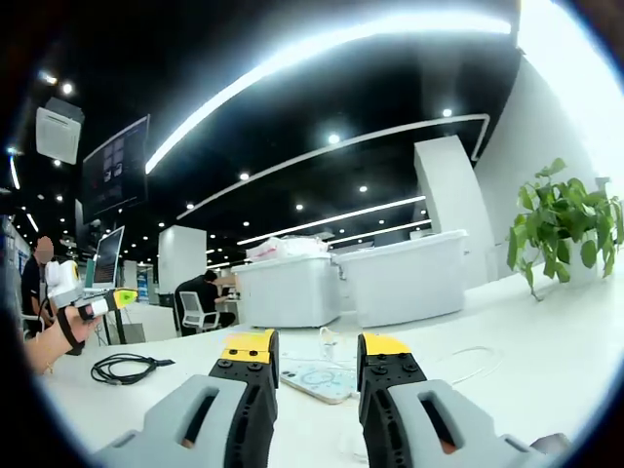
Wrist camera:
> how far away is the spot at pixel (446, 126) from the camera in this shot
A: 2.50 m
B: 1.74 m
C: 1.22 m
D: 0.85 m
A
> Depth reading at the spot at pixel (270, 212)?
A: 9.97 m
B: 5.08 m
B
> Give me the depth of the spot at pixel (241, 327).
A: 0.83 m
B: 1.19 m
A
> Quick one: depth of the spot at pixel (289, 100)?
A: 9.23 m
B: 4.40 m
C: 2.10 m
C
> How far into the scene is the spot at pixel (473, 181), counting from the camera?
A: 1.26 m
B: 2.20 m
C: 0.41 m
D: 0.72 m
B
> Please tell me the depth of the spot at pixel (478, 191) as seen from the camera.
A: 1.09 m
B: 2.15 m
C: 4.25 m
B
